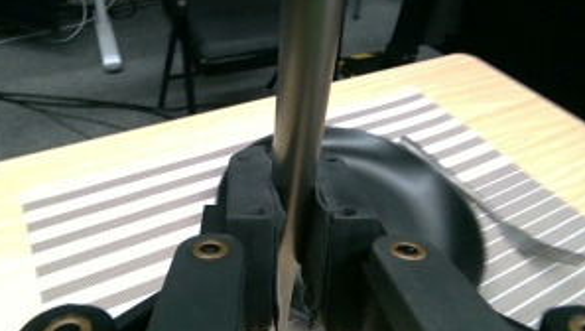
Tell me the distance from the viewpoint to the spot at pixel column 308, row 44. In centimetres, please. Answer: 6.9 cm
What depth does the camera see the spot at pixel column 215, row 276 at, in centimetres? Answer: 6.4 cm
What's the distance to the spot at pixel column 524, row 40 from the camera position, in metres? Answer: 1.330 m
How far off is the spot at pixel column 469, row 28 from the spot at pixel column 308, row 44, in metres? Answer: 1.628 m
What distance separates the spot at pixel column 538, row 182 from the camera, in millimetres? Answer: 446 mm
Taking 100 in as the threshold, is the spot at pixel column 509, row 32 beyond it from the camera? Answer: No
